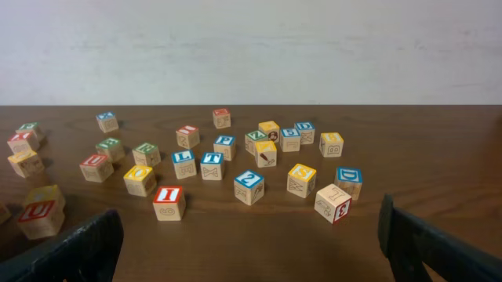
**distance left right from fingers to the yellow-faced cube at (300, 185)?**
Close to 6.9 cm right.

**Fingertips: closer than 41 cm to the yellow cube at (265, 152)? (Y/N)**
Y

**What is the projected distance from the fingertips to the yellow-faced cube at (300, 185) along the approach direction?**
That'd be 21.4 cm.

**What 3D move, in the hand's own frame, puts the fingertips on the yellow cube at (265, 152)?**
Shift 2.5 cm right, 11.2 cm down and 28.2 cm forward.

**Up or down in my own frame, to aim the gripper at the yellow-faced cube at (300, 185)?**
It's down.

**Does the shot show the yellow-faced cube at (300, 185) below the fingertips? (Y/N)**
N.

